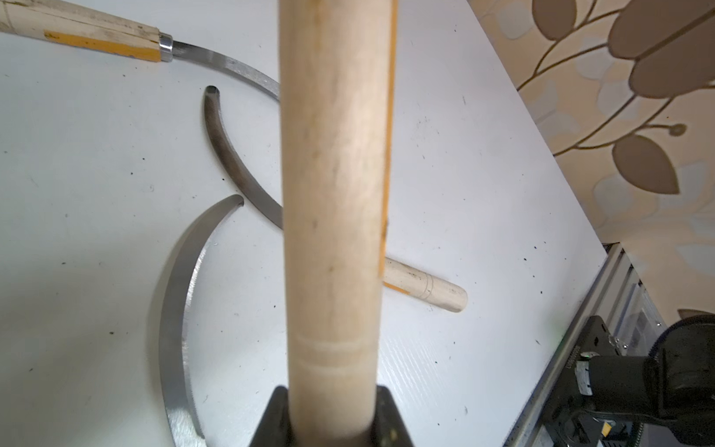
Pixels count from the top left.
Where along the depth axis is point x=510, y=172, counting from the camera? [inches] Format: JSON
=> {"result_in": 17.5}
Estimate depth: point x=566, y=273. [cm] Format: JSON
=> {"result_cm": 43.9}
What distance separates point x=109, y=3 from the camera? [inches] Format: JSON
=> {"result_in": 8.2}
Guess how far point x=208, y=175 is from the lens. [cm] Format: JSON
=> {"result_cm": 20.8}
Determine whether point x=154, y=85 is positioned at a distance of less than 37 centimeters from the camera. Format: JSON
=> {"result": true}
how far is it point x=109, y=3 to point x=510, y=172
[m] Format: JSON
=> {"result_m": 0.473}
